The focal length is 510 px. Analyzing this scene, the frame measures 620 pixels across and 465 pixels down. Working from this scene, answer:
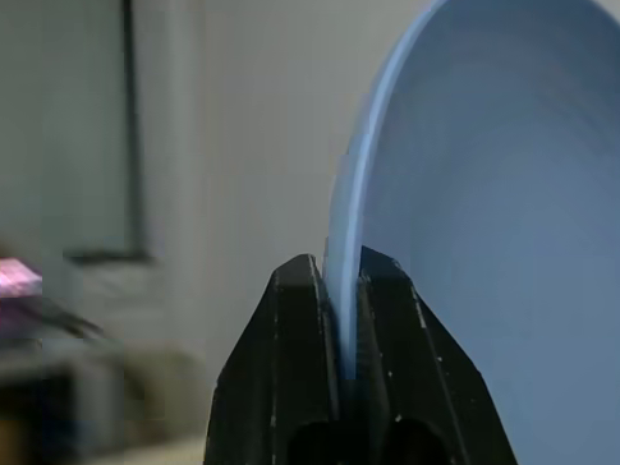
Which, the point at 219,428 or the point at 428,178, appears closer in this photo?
the point at 219,428

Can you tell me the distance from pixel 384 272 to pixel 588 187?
0.422 feet

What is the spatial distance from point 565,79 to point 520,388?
0.096m

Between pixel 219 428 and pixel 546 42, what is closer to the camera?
pixel 219 428

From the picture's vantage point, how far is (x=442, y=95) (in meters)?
0.126

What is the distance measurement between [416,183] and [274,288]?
0.063 meters

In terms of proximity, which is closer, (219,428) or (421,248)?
(219,428)

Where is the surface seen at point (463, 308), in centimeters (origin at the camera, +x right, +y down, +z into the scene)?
(3.9, 2.0, 13.3)

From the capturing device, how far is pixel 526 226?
0.507ft

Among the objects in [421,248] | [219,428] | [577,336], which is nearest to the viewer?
[219,428]

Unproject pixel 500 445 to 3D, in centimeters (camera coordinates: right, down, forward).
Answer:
(2.3, 2.6, 6.2)

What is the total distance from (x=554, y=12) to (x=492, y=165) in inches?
1.84

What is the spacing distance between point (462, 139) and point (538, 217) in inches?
1.70

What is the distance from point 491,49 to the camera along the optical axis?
0.449ft

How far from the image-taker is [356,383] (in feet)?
0.231

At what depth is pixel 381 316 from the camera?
0.233 feet

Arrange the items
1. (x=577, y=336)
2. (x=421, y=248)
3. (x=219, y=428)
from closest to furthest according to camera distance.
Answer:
1. (x=219, y=428)
2. (x=421, y=248)
3. (x=577, y=336)

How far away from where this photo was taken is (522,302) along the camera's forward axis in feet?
0.493

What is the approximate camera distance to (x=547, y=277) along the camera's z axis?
0.160 meters

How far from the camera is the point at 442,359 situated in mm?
67

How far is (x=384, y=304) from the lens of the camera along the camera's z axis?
7.2 cm

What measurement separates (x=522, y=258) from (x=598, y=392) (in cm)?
5.6

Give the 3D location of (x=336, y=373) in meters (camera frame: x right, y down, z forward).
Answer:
(0.004, 0.020, 0.073)
